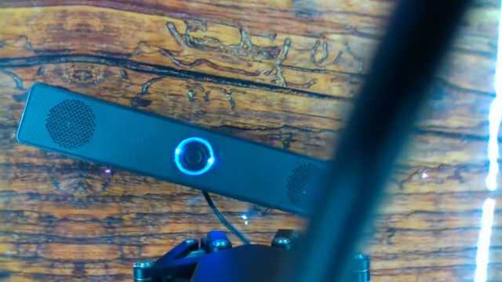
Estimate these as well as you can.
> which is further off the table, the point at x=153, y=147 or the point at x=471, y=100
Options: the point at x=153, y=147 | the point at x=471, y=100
the point at x=153, y=147
